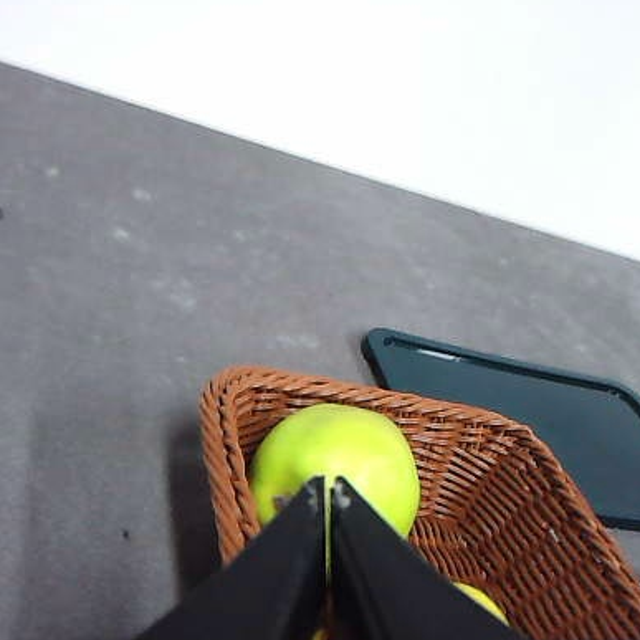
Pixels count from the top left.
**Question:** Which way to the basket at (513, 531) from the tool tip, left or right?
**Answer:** Right.

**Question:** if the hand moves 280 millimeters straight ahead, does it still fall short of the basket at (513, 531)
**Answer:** No.

